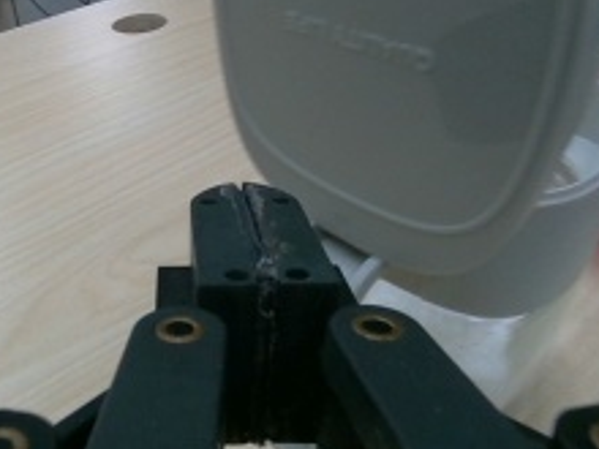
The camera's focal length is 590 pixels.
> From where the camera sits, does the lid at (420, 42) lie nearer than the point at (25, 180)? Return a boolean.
True
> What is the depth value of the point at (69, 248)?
10.5 in
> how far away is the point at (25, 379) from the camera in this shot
8.2 in
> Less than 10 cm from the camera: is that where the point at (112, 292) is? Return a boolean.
False
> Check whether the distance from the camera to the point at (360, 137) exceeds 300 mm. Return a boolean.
False
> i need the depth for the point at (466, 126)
4.0 in
